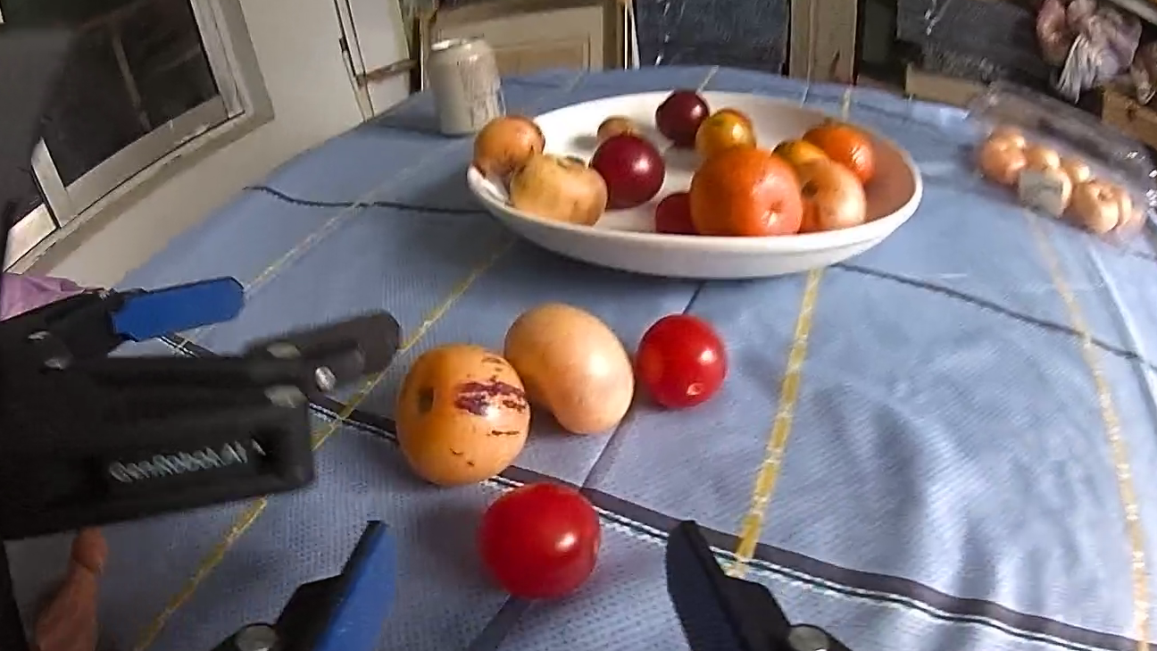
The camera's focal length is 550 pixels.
Question: If both were the same real size, which would look bigger in the photo: the red fruit located at column 629, row 164 or the tan round fruit located at column 461, row 414?
Answer: the tan round fruit

Question: If a depth image from this camera shows near things brighter, would the red fruit located at column 629, row 164 appear darker than the red tomato located at column 540, row 531?
Answer: yes

